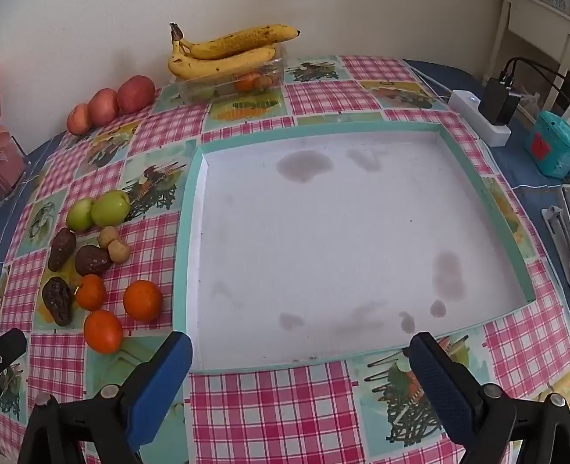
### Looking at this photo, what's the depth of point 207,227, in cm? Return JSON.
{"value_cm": 24.6}

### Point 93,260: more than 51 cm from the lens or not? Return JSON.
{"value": false}

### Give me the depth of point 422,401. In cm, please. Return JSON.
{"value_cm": 14.5}

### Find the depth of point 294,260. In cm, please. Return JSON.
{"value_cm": 21.8}

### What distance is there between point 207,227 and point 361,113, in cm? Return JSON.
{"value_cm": 23.7}

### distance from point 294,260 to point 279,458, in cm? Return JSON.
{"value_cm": 15.4}

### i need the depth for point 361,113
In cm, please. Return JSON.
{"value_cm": 31.7}

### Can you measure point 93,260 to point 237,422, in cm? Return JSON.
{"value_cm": 20.2}

